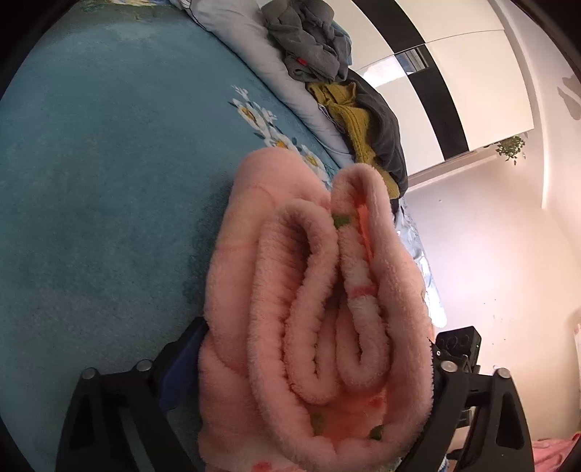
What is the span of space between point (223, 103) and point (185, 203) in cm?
15.8

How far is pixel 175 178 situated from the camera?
0.131 meters

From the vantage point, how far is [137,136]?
0.110 metres

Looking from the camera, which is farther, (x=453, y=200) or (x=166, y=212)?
(x=453, y=200)

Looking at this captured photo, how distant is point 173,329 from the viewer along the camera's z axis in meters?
0.101

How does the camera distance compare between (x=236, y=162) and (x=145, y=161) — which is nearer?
(x=145, y=161)

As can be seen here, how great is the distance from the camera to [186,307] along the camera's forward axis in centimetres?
11.2

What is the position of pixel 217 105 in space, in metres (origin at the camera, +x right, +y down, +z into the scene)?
(-0.084, -0.165, 0.195)

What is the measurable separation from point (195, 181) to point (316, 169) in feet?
0.801

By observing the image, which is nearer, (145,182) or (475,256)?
(145,182)

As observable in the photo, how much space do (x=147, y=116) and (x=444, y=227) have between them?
2.834 m

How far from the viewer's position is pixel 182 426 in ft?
0.261

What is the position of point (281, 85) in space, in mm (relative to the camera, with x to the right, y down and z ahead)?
(-23, -316, 326)

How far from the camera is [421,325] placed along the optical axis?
64 millimetres

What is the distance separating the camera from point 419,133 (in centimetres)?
141.6

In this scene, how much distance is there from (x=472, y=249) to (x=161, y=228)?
2.819m

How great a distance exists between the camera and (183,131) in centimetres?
14.6

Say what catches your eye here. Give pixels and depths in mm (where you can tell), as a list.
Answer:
- mustard knit (349, 109): 349 mm
- pink fleece garment (312, 327)
- teal floral bedspread (102, 189)
